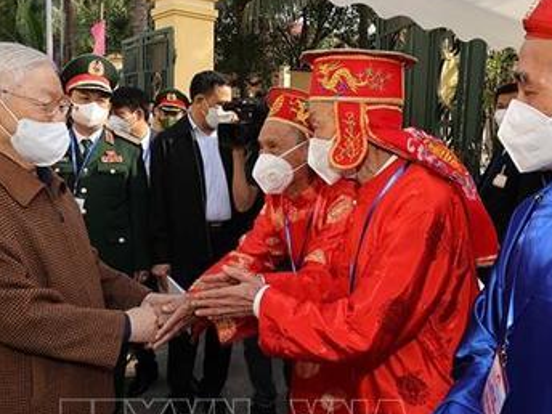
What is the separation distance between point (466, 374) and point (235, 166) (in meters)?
3.11

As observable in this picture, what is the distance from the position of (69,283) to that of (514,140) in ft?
4.47

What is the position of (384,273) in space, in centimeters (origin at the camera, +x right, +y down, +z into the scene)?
(32, 20, 196)

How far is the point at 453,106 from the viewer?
6.31 metres

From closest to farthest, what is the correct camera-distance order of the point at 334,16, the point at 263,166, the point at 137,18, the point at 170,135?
the point at 263,166 < the point at 170,135 < the point at 137,18 < the point at 334,16

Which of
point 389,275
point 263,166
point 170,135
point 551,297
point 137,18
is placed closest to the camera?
point 551,297

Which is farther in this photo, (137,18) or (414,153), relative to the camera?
(137,18)

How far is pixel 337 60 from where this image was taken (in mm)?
2379

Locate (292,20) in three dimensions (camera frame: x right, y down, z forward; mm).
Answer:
(511, -5779, 20213)

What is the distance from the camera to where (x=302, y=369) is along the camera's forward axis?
2416 mm

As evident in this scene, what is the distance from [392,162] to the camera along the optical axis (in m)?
2.25

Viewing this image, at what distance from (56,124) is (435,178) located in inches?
49.2

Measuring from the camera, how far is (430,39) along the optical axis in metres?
6.25

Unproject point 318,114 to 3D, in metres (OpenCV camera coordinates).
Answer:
(0.16, -0.35, 2.47)

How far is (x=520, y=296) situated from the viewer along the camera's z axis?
1.57m

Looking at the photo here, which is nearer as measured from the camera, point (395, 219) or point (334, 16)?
point (395, 219)

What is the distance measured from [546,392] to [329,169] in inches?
45.8

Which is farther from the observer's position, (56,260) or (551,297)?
(56,260)

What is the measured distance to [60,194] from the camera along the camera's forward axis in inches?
87.7

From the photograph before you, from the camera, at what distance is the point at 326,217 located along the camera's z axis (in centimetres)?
252

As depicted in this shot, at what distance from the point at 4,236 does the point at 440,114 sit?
17.0 feet

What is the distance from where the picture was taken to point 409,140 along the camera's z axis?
2273 mm

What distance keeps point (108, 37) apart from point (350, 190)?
3016 cm
